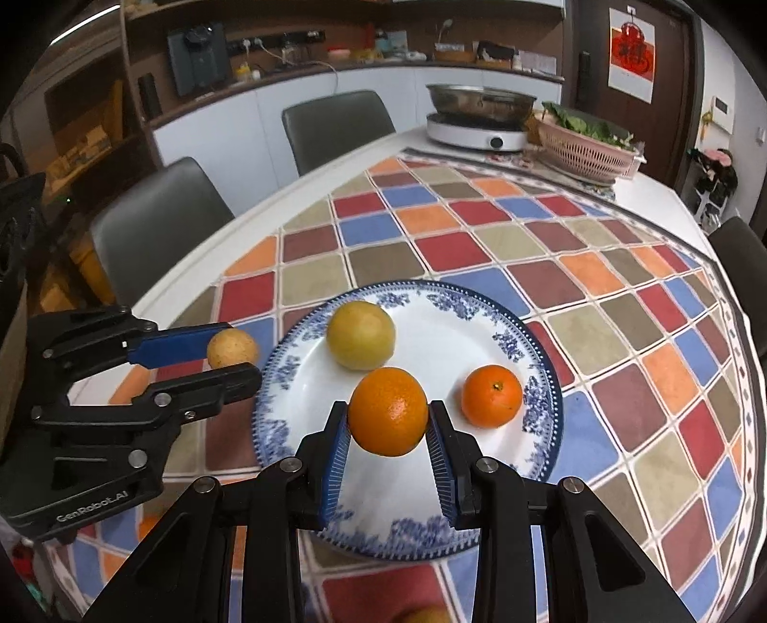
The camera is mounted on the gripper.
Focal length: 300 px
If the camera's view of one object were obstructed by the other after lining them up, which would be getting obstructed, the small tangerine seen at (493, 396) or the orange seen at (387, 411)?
the small tangerine
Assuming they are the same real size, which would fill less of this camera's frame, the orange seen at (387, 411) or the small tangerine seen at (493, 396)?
the small tangerine
